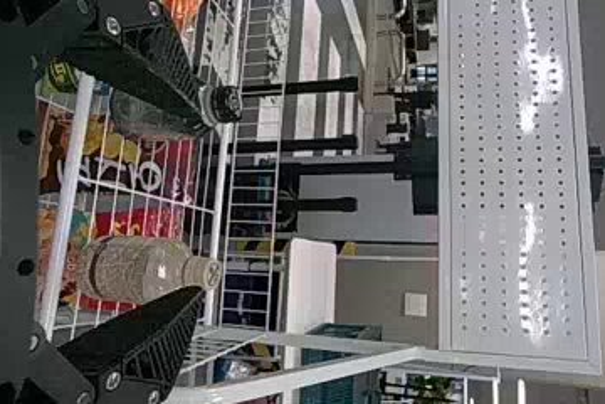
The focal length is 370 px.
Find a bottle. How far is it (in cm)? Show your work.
Pixel: (133, 268)
Opposite edges: (78, 268), (221, 274)
Apparent size = sqrt((221 - 78)**2 + (274 - 268)**2) = 143 px
Physical size ~ 12.0 cm
Depth = focal length * physical size / apparent size = 370 * 12.0 / 143 = 31.0 cm
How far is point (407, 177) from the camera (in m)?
1.47
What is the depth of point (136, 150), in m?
0.51
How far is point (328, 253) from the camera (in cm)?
161.6
